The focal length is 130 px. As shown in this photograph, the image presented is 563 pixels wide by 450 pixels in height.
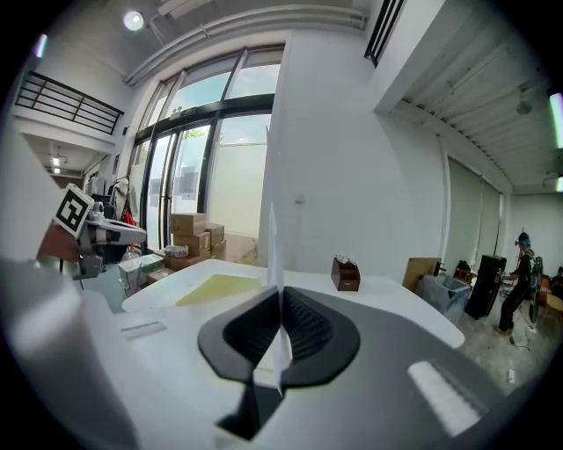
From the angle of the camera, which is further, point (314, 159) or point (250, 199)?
point (250, 199)

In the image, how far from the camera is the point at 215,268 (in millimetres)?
671

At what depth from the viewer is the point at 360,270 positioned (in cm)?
122.6

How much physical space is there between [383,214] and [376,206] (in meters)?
0.12

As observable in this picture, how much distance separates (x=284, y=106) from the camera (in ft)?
3.94

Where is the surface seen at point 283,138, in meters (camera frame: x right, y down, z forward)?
(-0.007, -0.860, 1.230)

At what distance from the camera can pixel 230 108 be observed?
150.5 centimetres

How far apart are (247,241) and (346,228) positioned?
1182mm

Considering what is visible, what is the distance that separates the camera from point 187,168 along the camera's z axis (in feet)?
5.65

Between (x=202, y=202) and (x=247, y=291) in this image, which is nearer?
(x=247, y=291)

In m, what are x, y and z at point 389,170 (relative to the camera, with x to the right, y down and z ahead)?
(1.097, -0.548, 1.128)

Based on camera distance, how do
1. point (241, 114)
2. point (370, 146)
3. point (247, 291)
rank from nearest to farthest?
point (247, 291), point (370, 146), point (241, 114)

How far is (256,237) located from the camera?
1.65 meters

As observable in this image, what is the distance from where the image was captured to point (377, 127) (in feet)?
3.61

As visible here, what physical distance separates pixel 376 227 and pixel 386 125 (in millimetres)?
1184

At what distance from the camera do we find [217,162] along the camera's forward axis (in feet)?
5.49

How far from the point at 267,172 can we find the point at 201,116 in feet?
5.55
